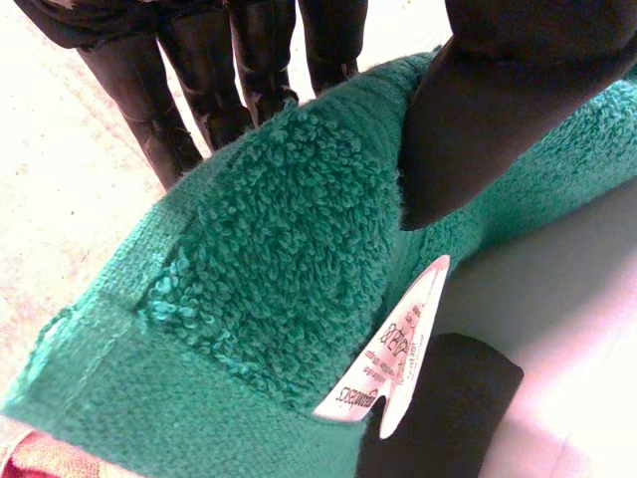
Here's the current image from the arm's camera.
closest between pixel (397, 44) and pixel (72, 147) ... pixel (72, 147)
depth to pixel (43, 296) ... 554 millimetres
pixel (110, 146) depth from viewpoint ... 599 millimetres
